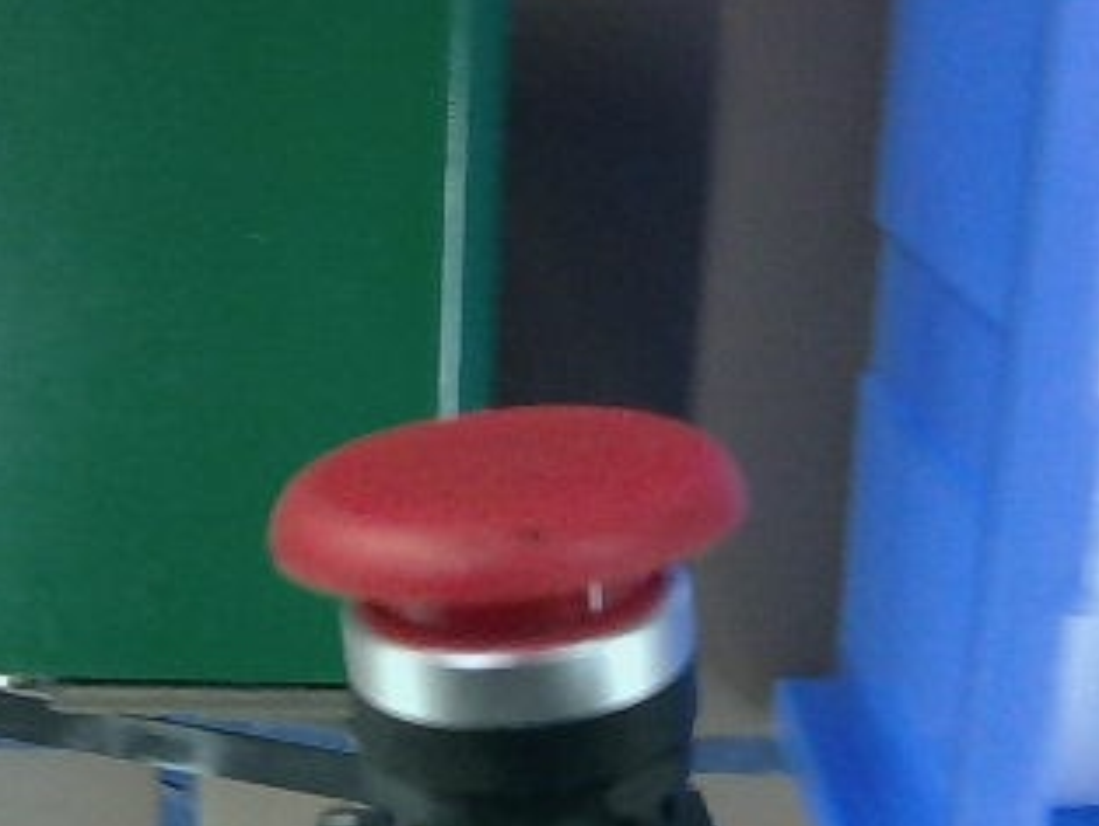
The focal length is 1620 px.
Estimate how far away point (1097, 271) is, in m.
0.214
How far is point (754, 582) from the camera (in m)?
0.359
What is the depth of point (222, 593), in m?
0.286
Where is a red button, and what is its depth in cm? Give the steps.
Location: (516, 530)
Endpoints: (276, 553), (742, 501)
Size in pixels = √((742 - 276)² + (553 - 501)²) = 469 px
Real size ≈ 4.0 cm
Distance = focal length · real size / size in pixels = 1620 · 4.0 / 469 = 13.8 cm
